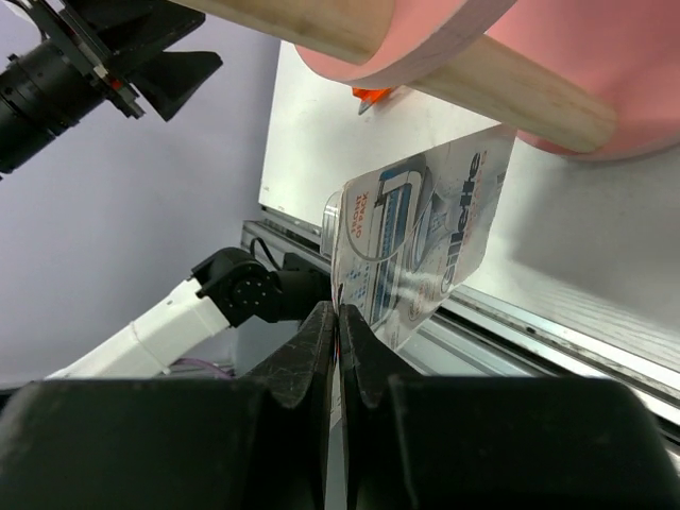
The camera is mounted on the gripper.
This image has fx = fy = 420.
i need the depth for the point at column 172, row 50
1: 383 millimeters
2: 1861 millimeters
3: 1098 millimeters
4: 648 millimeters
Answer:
4
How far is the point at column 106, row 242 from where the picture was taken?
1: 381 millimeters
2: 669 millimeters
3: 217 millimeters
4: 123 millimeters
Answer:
2
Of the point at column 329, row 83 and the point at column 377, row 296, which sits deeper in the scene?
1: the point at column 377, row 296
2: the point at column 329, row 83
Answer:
2
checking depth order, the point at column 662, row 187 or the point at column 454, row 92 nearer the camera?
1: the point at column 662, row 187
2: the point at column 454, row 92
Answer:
2
